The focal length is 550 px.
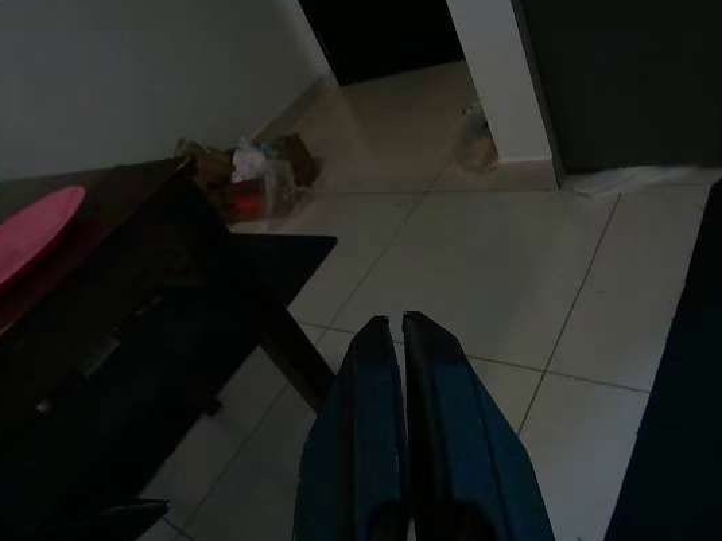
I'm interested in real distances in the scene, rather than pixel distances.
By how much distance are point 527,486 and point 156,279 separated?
53.2 cm

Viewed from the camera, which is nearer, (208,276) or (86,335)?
(86,335)

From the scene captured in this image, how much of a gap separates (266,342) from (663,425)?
63.3 centimetres

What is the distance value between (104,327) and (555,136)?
117.1 cm

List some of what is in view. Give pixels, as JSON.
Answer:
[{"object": "dark table", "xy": [160, 303]}]

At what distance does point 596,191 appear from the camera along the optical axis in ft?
4.362

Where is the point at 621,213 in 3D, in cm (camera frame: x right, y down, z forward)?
(58.5, -12.8, 124.5)

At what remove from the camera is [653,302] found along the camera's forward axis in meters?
1.034

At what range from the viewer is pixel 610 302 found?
1.075 meters

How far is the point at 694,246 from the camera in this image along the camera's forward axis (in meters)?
1.086

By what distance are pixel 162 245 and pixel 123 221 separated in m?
0.051

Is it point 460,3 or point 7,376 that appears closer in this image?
point 7,376

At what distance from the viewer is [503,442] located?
0.071 metres

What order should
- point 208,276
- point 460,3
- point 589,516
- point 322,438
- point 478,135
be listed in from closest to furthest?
point 322,438, point 208,276, point 589,516, point 460,3, point 478,135

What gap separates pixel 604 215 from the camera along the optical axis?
1.260 m

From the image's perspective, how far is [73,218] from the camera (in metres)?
0.550

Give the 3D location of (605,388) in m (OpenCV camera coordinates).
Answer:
(0.418, 0.202, 0.952)

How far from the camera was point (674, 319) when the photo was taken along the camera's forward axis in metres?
0.991
